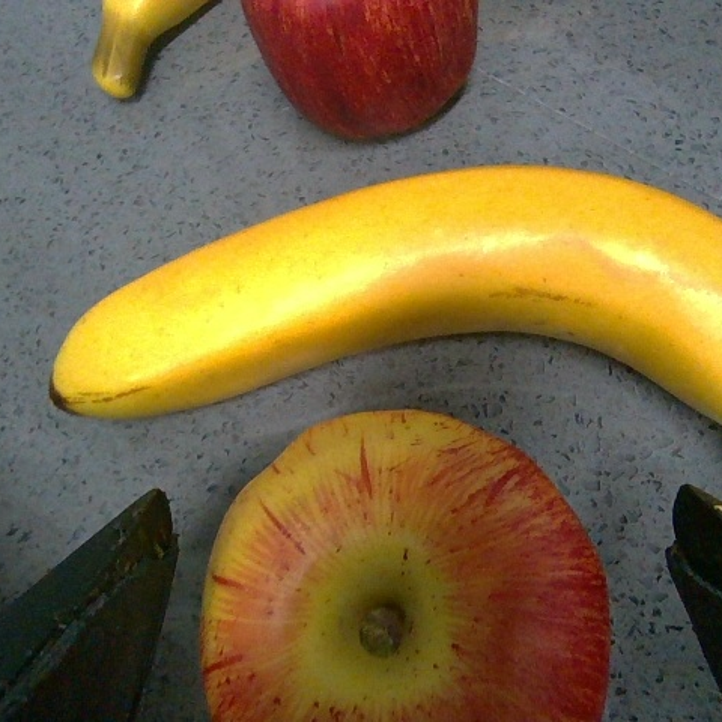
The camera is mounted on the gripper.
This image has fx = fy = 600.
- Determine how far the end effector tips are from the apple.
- It measures 1.7 cm.
